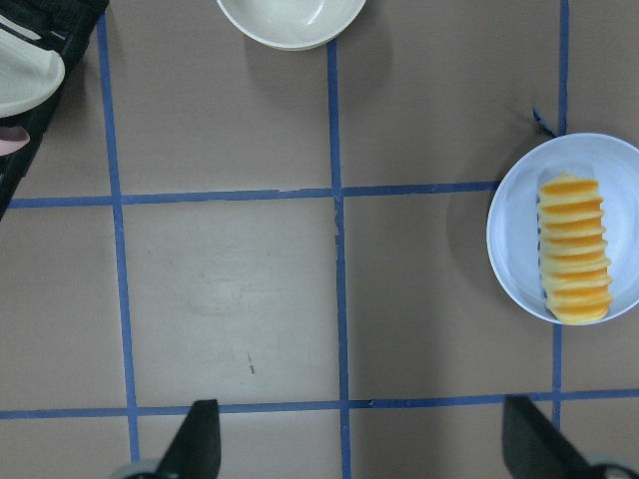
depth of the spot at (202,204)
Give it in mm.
499 mm
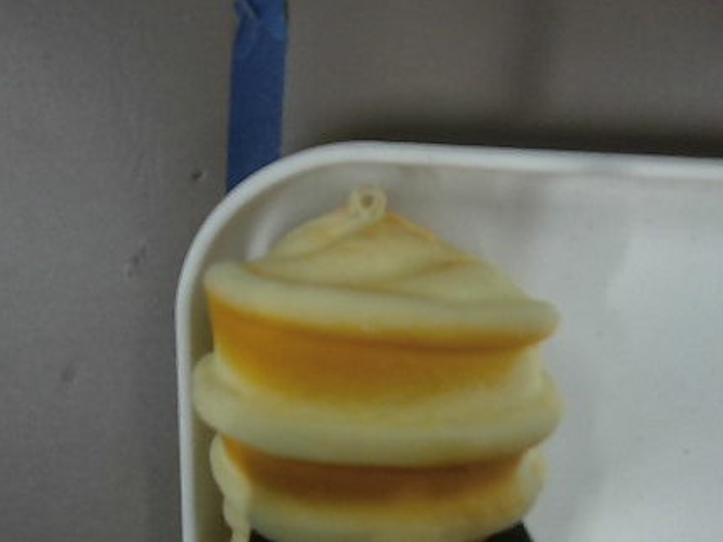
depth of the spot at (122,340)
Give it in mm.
160 mm
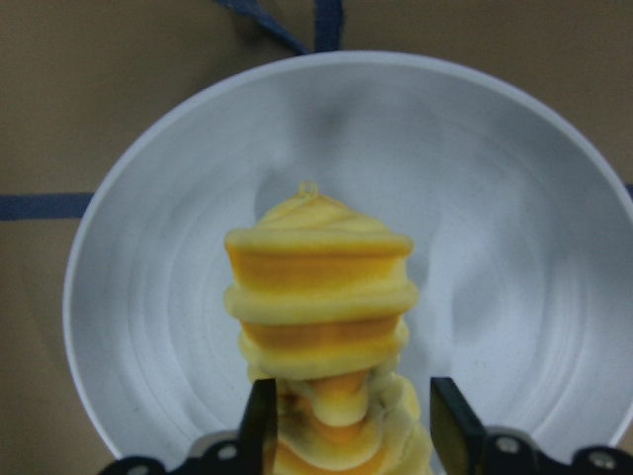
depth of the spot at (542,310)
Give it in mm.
173 mm
